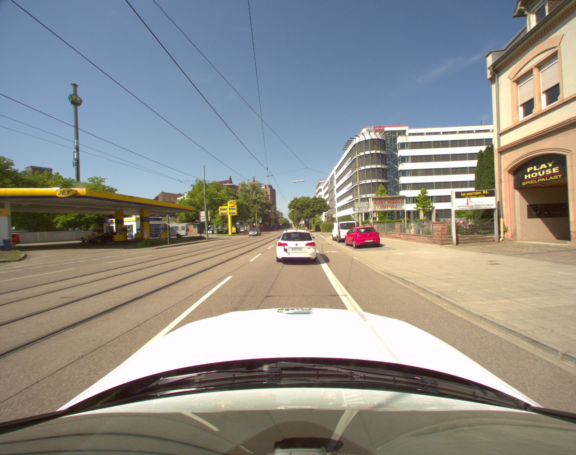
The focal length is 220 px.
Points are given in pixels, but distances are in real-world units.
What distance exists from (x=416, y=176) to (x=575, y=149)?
45.2 meters

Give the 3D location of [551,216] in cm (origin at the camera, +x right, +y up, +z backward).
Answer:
(1096, 43, -911)

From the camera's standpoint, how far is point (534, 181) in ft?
33.0

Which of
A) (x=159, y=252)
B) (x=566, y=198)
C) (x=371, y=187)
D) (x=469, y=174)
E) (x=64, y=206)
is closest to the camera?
(x=566, y=198)

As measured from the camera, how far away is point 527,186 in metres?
10.5

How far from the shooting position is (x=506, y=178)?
11554 millimetres

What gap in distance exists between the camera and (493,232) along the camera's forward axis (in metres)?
12.0

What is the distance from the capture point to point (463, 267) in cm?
645

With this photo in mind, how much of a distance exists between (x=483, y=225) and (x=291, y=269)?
1219 cm

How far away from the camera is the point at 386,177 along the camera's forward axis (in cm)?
4786

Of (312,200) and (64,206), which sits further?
(312,200)

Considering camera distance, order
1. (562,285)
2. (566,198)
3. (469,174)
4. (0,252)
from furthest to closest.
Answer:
(0,252) > (469,174) > (566,198) > (562,285)

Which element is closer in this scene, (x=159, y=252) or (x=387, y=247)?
(x=387, y=247)

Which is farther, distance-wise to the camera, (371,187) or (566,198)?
(371,187)

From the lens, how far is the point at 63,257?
15355mm

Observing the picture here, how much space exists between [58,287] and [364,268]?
962 cm

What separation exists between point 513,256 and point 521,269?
2.30 metres

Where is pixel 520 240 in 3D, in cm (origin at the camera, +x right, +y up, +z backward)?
(1134, -72, -1071)

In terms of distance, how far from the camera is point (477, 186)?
12805 mm

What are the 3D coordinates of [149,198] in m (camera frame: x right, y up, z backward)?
(-18.18, 3.45, -27.48)

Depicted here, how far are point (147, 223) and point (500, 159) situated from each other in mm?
39268

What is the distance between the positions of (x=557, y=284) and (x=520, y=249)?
5.50m

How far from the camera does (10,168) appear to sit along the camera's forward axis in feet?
158
